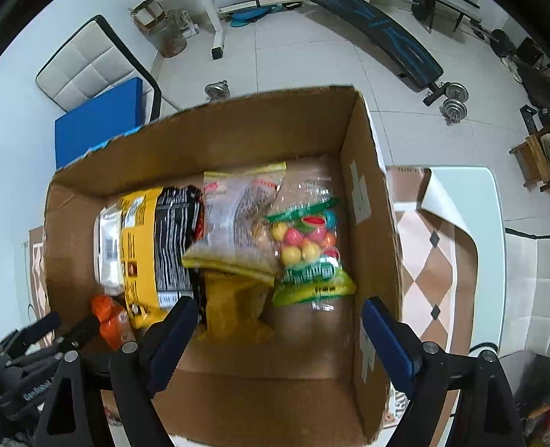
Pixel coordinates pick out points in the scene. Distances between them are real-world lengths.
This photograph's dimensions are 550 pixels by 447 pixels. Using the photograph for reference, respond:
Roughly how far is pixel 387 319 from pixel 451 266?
0.608 ft

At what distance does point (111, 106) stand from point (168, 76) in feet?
2.872

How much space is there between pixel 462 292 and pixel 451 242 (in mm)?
60

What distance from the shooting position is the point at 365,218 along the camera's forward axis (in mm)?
157

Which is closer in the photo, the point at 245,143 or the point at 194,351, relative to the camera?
the point at 245,143

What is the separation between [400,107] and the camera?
3.049 ft

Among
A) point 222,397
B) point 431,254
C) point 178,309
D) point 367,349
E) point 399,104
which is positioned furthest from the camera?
point 399,104

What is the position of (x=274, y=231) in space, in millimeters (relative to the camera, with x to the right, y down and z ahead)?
(0, 7, 204)

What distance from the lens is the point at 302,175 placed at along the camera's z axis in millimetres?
228

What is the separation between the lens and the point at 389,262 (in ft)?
0.393

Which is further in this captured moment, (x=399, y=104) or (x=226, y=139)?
(x=399, y=104)

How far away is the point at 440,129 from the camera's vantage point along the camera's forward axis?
2.898ft

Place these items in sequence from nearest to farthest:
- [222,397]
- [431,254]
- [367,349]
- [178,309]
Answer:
1. [178,309]
2. [367,349]
3. [222,397]
4. [431,254]

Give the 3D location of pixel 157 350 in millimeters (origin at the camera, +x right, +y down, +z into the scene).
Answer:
(-42, 44, 66)

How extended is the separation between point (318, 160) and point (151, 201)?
0.179 metres

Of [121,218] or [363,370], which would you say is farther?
[121,218]

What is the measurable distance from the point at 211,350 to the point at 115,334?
0.117 metres

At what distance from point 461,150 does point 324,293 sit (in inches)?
47.53

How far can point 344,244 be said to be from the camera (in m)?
0.206

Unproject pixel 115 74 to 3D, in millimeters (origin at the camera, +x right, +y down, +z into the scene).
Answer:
(-556, -526, 536)

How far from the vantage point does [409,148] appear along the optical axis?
902 mm

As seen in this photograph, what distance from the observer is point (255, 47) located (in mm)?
1109

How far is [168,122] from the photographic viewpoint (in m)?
0.144
